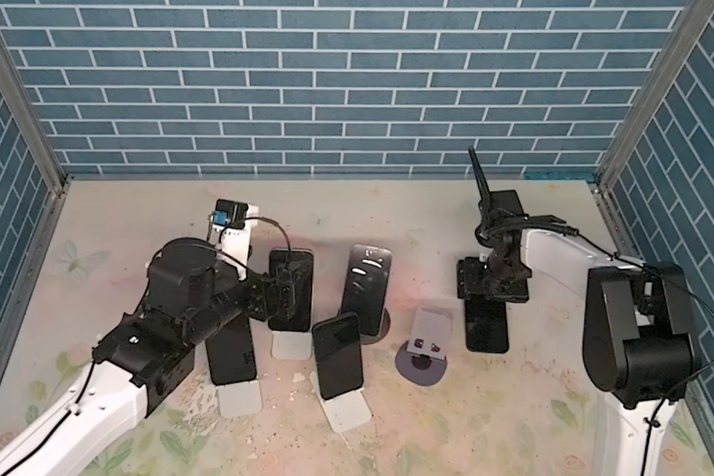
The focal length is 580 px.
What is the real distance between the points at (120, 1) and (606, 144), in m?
1.006
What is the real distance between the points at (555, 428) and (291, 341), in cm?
43.9
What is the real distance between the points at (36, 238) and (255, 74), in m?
0.573
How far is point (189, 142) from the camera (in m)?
1.217
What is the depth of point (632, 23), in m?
1.010
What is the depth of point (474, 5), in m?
0.978
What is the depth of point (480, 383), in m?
0.947
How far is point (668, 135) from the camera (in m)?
1.082
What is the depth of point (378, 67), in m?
1.073
